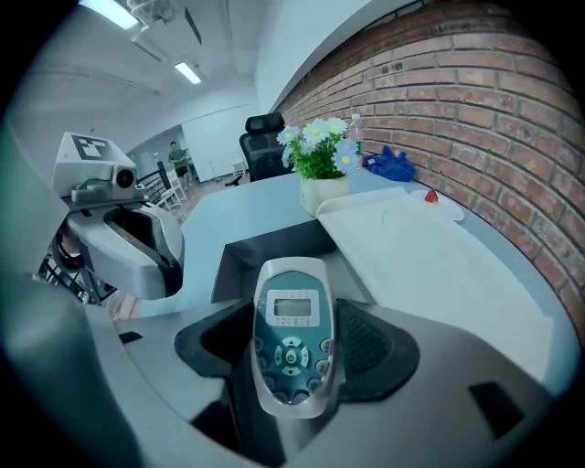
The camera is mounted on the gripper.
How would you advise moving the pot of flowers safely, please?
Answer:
Please grip the pot itself, keep it upright and avoid squeezing the blooms.
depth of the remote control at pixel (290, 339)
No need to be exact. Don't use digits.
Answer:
seven centimetres
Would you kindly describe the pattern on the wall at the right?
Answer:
Rows of reddish-brown bricks
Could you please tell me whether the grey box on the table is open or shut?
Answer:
The grey box is open at the top.
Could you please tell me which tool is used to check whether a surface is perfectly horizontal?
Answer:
A spirit level
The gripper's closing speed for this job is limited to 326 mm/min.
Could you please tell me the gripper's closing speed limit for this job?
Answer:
326 mm/min
